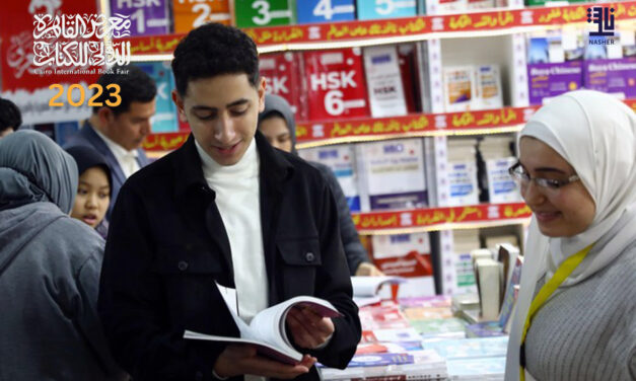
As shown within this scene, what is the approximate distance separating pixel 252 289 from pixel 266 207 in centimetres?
18

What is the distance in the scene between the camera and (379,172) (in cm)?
446

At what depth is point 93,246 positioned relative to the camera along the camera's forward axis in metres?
1.79

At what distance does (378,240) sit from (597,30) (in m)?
1.78

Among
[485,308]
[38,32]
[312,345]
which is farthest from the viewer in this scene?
[38,32]

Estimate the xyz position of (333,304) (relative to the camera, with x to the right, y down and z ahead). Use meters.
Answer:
(0.03, 0.24, 1.57)

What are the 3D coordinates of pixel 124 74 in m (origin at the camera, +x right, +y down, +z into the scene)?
(-0.87, -0.52, 3.27)

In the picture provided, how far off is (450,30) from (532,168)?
2.66 meters

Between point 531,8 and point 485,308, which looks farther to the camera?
point 531,8

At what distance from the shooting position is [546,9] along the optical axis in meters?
4.11

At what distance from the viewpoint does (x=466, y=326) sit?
8.56 ft

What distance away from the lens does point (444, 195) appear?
435 cm

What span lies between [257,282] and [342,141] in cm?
279

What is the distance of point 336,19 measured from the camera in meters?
4.30

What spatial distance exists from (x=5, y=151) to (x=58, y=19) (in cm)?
224

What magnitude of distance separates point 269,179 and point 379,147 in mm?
2918

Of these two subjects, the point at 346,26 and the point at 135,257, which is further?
the point at 346,26

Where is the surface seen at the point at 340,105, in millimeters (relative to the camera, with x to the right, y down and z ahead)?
(134, -508, 4383)

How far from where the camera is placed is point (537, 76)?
4.32 m

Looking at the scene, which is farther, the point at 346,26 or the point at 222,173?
the point at 346,26

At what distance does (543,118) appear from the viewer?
1.65 metres

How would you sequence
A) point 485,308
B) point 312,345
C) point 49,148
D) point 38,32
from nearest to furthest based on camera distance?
point 312,345, point 49,148, point 485,308, point 38,32

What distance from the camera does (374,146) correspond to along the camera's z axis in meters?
4.46
